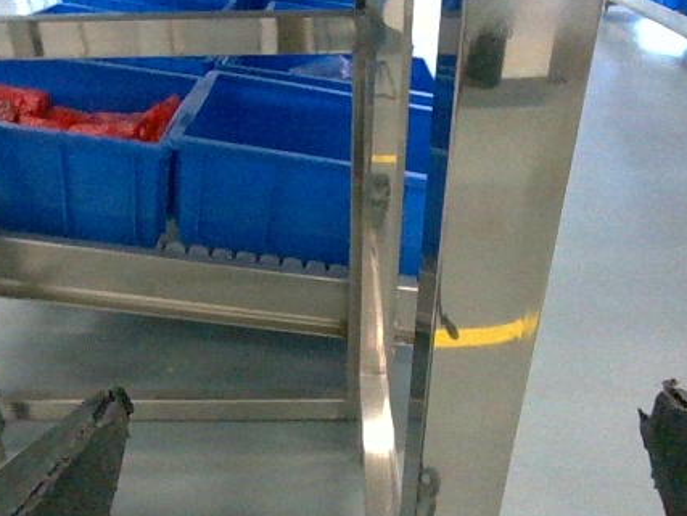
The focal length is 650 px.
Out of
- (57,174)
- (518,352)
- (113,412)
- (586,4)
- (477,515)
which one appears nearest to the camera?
(113,412)

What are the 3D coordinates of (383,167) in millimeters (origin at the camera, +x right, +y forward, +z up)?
(48, 773, 108)

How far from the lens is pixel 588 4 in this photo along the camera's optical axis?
0.590 ft

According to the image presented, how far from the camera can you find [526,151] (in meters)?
0.20

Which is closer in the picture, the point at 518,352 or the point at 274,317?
the point at 518,352

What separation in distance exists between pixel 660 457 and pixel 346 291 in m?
0.84

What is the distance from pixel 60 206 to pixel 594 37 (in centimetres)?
86.9

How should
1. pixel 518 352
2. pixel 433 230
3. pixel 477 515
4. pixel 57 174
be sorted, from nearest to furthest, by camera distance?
pixel 433 230 → pixel 518 352 → pixel 477 515 → pixel 57 174

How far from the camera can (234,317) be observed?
96.4 cm

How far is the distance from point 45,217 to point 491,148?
2.865 ft

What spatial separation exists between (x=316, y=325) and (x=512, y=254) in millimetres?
771

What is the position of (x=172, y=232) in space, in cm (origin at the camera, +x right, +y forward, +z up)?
(-26.1, 97.6, 3.9)

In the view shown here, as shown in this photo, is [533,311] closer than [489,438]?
Yes

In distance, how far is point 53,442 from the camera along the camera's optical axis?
86mm

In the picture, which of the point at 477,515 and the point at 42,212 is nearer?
the point at 477,515

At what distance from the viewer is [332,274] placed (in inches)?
37.38

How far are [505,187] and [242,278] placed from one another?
754 millimetres

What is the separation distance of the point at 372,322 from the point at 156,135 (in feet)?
1.62

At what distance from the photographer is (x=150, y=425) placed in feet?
3.41

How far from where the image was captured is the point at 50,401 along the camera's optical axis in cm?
98.5

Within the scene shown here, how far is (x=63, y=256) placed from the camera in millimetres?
900

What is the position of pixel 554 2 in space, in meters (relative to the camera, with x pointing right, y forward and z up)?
(0.058, 0.179, 0.071)

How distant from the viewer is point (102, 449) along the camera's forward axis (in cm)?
9.3
